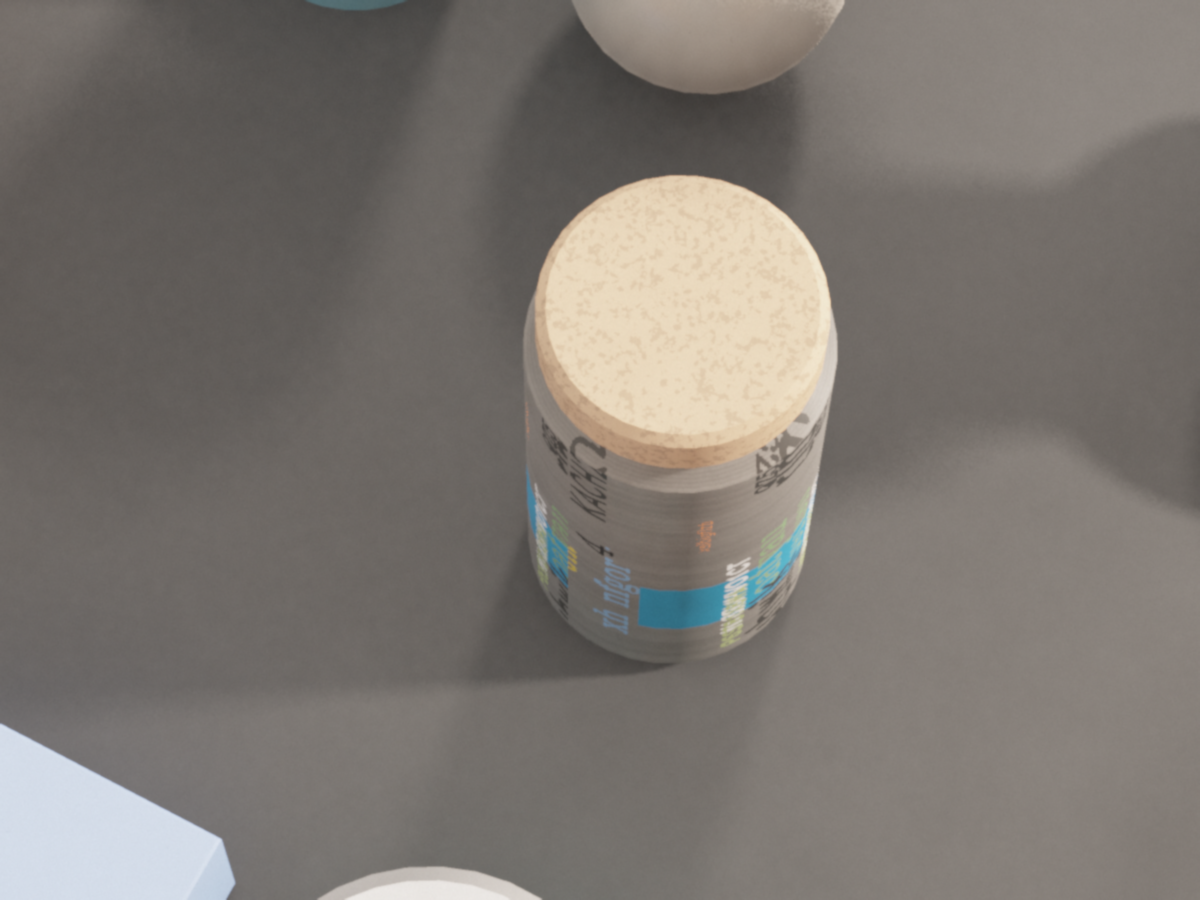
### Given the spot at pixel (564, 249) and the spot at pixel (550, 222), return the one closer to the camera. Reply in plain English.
That would be the spot at pixel (564, 249).

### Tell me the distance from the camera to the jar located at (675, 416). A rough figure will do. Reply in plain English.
About 75 centimetres.

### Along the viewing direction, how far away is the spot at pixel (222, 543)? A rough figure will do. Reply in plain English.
About 88 centimetres.

